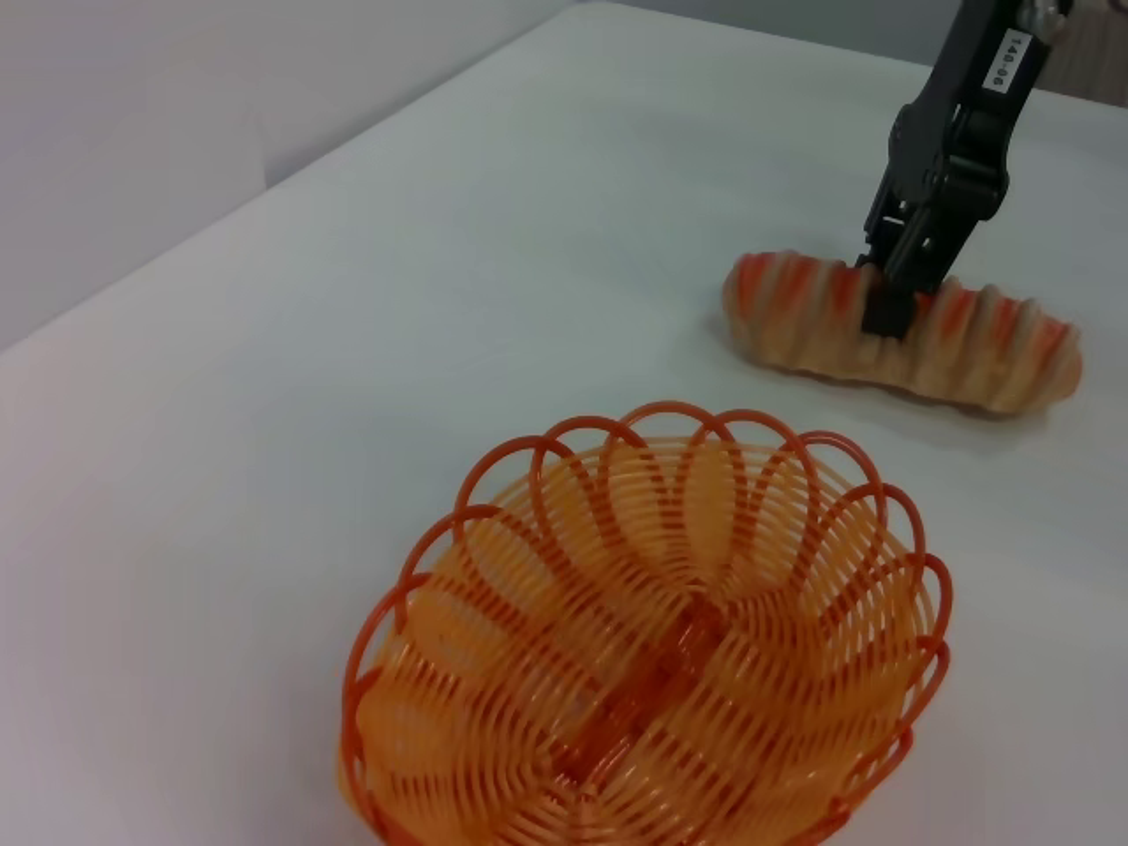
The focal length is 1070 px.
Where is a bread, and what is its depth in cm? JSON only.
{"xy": [977, 348], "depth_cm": 40.1}
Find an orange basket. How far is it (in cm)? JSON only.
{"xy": [675, 644], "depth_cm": 30.8}
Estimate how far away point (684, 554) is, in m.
0.331
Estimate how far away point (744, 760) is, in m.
0.283
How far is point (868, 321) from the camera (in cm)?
40.8
